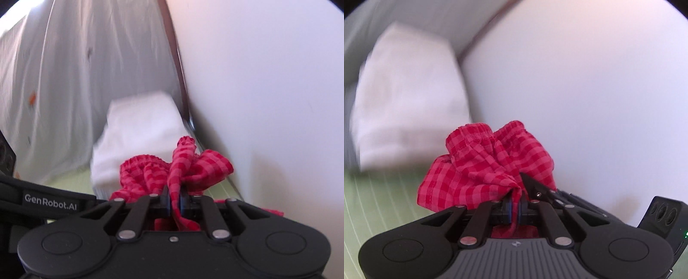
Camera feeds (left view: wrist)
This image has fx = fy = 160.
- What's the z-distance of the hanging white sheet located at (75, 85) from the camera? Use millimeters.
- 451 mm
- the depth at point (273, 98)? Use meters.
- 0.176 m
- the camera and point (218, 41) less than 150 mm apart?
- no
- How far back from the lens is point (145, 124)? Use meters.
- 0.377 m
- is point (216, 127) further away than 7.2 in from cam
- yes
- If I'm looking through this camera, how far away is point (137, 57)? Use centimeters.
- 44.5 cm
